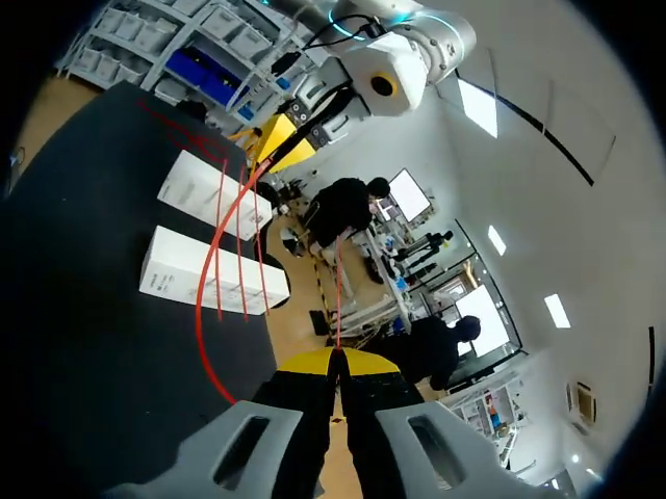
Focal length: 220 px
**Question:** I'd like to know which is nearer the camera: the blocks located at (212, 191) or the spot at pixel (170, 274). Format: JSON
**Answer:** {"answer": "spot at pixel (170, 274)"}

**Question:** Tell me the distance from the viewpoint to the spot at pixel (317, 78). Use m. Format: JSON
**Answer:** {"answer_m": 0.15}

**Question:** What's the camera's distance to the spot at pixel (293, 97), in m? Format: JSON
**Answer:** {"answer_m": 0.15}

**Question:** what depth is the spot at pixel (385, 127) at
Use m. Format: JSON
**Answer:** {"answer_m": 2.61}

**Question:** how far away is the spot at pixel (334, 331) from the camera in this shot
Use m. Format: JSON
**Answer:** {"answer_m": 2.06}

